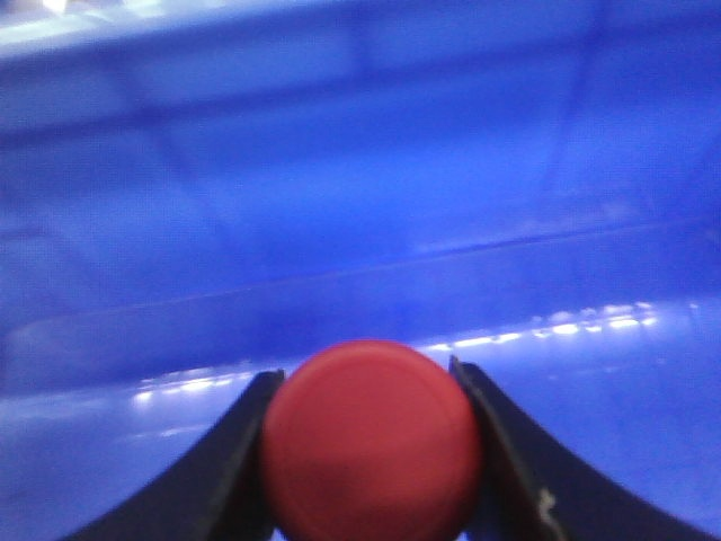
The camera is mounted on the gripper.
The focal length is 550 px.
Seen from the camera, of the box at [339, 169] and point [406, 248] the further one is point [406, 248].
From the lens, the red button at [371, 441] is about 8.8 centimeters away.
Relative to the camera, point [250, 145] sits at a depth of 19.6 centimeters.
